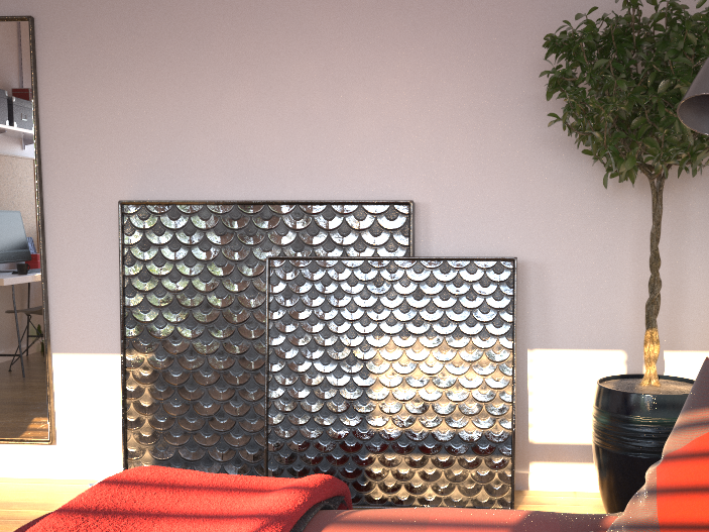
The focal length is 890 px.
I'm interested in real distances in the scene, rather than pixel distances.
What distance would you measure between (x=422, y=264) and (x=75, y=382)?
1657mm

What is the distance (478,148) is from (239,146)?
3.32 ft

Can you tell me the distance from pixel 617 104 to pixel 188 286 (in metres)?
1.90

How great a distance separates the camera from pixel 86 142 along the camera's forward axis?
3964 millimetres

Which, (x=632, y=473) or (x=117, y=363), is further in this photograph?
(x=117, y=363)

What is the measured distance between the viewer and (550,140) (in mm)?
3676

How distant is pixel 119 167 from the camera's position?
13.0 feet

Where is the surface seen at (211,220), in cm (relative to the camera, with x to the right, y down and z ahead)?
(-60, -19, 382)

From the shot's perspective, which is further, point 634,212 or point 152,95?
point 152,95

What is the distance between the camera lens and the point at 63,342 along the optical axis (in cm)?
404

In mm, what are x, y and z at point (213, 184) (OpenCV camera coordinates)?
(-600, -346, 3896)

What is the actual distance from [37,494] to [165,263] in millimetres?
1125

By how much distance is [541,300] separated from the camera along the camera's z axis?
147 inches

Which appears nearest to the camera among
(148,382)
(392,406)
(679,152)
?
(679,152)

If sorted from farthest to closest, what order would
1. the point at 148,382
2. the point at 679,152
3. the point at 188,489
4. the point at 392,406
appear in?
the point at 148,382, the point at 392,406, the point at 679,152, the point at 188,489

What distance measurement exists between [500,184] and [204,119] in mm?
1284

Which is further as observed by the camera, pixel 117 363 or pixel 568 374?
pixel 117 363

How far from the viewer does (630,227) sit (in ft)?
12.0

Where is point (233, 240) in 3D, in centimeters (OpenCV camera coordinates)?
(-51, -10, 381)

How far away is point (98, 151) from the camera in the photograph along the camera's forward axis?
3.96 meters

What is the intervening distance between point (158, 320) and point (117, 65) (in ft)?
3.60

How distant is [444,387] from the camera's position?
3.58 m

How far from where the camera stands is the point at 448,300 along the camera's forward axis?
3598 millimetres
